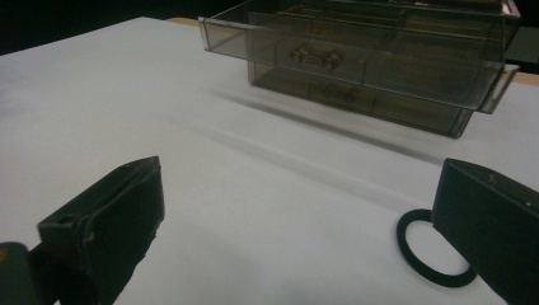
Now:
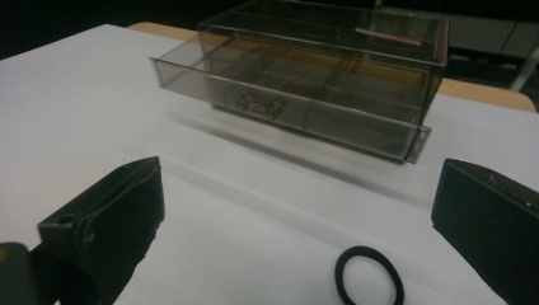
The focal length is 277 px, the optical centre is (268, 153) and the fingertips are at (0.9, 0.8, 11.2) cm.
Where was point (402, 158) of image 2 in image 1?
[475, 108]
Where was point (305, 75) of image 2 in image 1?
[359, 35]
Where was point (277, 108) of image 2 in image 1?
[335, 59]
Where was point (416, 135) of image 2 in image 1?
[496, 78]
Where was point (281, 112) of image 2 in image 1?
[338, 64]
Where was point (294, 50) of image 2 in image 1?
[344, 16]
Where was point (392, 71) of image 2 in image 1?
[453, 29]
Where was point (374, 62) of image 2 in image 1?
[433, 20]
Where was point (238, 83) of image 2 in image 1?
[292, 34]
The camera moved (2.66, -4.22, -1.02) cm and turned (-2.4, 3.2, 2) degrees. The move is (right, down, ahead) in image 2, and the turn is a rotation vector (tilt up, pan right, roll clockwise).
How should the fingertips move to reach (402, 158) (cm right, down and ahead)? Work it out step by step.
In image 1: (475, 108)
Lens distortion: small
Without the rotation = (475, 108) rotated by (2.4, -3.2, -2) degrees = (452, 91)
Parallax in y = 91 - 158 = -67 px
Pixels from centre = 91 - 153 = -62 px
Depth = (focal length · move down - pixels from centre · move ahead) / parallax = (277 · (-4.22) - (-62) · (-1.02)) / (-67) = (-1168.94 - 63.24) / (-67) = -1232.18 / (-67) = 18.4 cm
Right of the camera = (x - centre x) · depth / focal length = (402 - 268) · 18.4 / 277 = 8.9 cm
Down from the camera = (y - centre y) · depth / focal length = (158 - 153) · 18.4 / 277 = 0.3 cm
From the fingertips = (right, down, depth) - fingertips = (8.9, 0.3, 18.4) - (0.9, 0.8, 11.2) = (8.0, -0.5, 7.2) cm
Between the fingers? no
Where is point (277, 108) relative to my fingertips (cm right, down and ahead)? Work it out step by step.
In image 1: (335, 59)
Lens distortion: small
Without the rotation = (335, 59) rotated by (2.4, -3.2, -2) degrees = (316, 45)
Parallax in y = 45 - 108 = -63 px
Pixels from centre = 45 - 153 = -108 px
Depth = (focal length · move down - pixels from centre · move ahead) / parallax = (277 · (-4.22) - (-108) · (-1.02)) / (-63) = (-1168.94 - 110.16) / (-63) = -1279.1 / (-63) = 20.3 cm
Right of the camera = (x - centre x) · depth / focal length = (277 - 268) · 20.3 / 277 = 0.7 cm
Down from the camera = (y - centre y) · depth / focal length = (108 - 153) · 20.3 / 277 = -3.3 cm
From the fingertips = (right, down, depth) - fingertips = (0.7, -3.3, 20.3) - (0.9, 0.8, 11.2) = (-0.2, -4.1, 9.1) cm
Between the fingers? no
